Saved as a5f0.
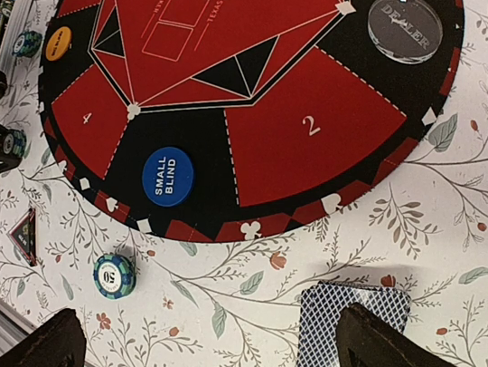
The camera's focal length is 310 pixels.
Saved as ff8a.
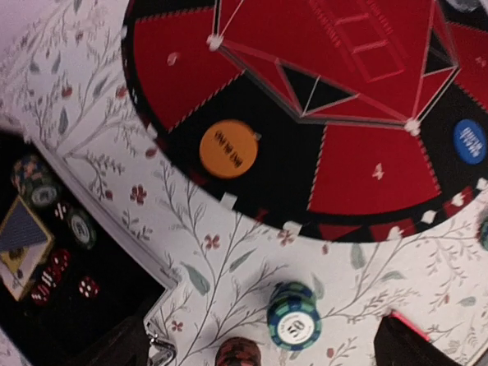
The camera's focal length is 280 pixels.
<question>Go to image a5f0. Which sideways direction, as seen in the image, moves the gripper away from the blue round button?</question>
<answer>right</answer>
